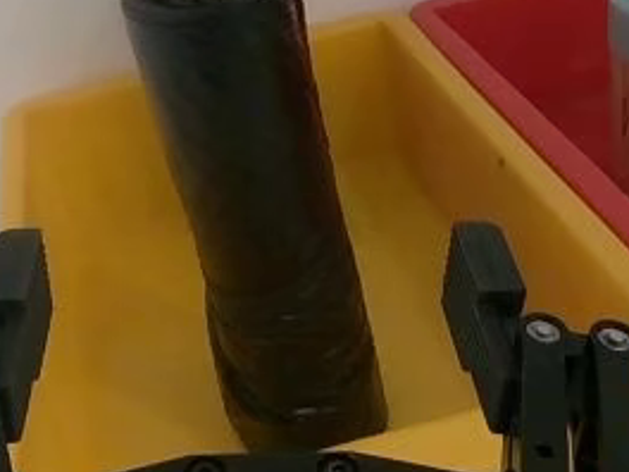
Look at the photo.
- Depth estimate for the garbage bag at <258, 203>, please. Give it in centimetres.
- 25 centimetres
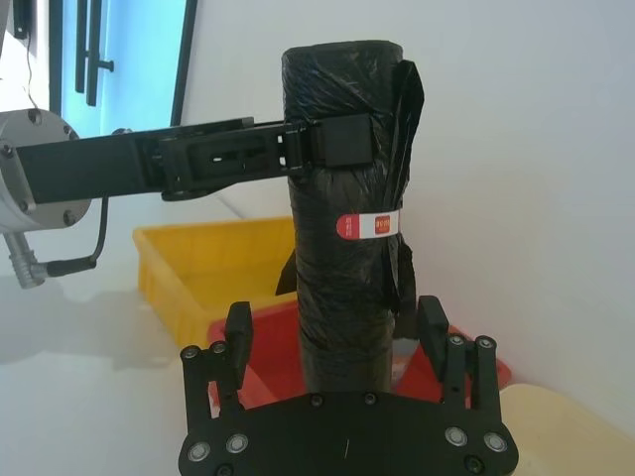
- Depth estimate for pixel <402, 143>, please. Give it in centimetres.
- 14 centimetres
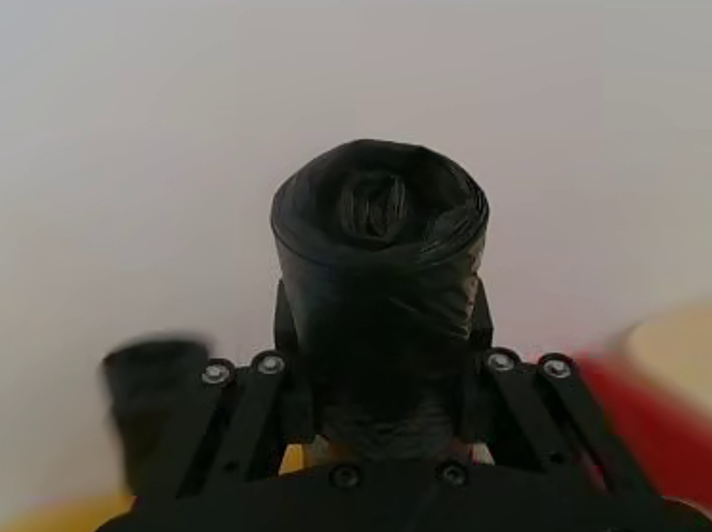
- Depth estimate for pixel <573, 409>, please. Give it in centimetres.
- 15 centimetres
